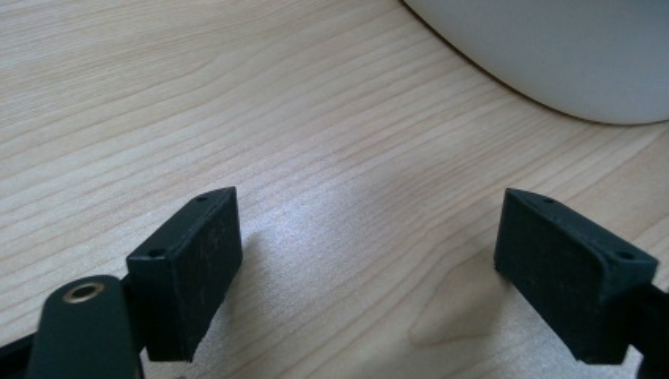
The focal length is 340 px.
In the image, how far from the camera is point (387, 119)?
0.126 m

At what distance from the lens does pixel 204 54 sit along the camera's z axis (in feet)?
0.469

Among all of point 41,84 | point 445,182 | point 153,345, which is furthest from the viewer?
point 41,84

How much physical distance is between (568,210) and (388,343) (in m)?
0.054

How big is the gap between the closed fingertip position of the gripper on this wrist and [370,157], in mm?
19

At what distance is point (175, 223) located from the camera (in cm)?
7.1

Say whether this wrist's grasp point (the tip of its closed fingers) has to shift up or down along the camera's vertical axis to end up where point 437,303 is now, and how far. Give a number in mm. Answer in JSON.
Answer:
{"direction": "down", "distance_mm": 24}

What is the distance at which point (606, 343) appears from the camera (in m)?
0.062

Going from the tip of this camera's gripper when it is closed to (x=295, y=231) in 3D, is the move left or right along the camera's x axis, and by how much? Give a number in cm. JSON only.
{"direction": "left", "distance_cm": 2.2}

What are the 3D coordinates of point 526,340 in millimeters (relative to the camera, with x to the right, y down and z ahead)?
(50, 40, 90)

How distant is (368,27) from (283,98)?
5.5 cm

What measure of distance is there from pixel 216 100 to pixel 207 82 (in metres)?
0.011

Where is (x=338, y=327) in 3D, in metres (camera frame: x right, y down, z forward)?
(0.001, 0.037, 0.091)

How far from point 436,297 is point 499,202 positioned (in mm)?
38

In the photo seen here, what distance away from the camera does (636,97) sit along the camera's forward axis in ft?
0.360

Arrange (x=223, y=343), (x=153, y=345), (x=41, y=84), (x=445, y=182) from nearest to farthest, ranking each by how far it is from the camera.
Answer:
1. (x=153, y=345)
2. (x=223, y=343)
3. (x=445, y=182)
4. (x=41, y=84)

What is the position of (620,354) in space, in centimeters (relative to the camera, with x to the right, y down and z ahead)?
(5.3, 3.0, 6.3)

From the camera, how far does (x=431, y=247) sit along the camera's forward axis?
10.2 cm

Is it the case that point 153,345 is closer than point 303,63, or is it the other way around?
point 153,345

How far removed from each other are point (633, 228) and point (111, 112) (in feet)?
0.598

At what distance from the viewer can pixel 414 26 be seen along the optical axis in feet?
0.500

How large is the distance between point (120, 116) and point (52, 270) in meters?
0.058

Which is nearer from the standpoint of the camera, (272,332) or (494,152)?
(272,332)

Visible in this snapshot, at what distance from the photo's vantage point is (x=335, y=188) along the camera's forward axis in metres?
0.112

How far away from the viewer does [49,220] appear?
0.348 feet

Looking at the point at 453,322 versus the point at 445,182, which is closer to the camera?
the point at 453,322

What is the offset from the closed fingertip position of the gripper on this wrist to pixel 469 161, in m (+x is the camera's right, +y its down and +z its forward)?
(0.036, -0.017, 0.004)
